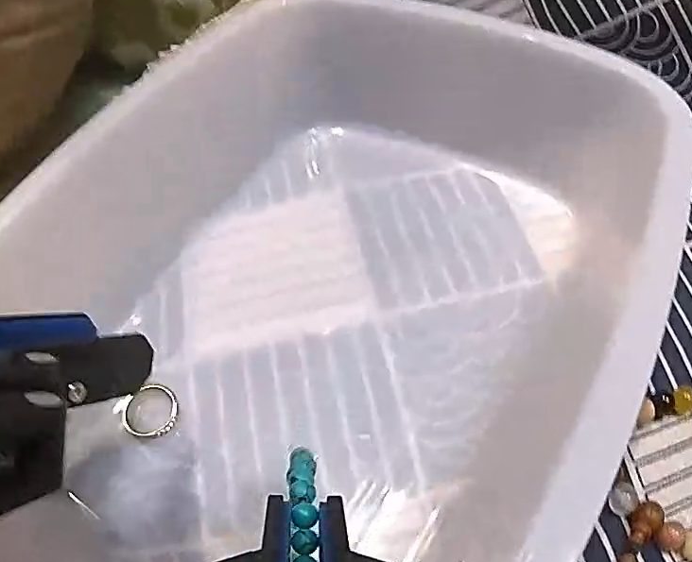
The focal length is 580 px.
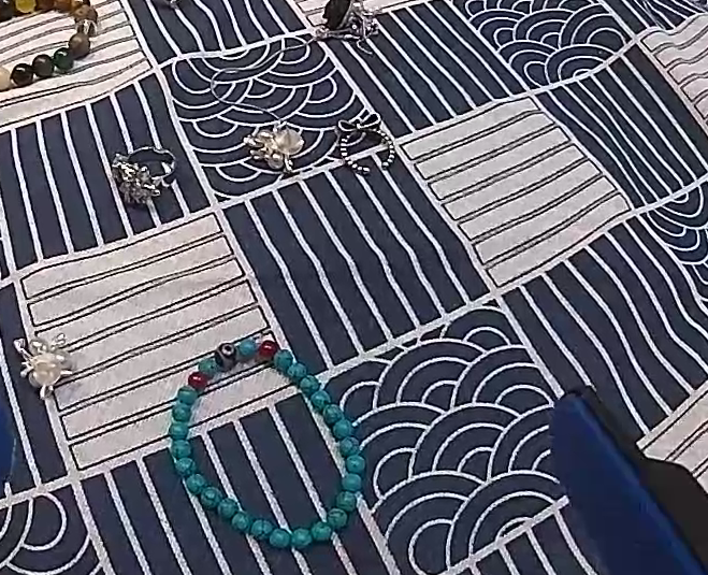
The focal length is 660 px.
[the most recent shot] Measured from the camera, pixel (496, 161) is 25.6 centimetres away.
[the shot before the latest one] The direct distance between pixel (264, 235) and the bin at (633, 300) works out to 16.2 centimetres.
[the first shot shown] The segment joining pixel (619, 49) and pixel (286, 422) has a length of 27.0 centimetres.
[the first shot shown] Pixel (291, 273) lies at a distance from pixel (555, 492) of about 15.2 centimetres.
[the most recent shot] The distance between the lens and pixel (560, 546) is 18.6 centimetres.
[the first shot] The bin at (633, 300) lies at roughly 14.0 centimetres from the camera.
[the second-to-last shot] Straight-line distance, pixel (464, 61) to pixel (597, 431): 18.3 centimetres.
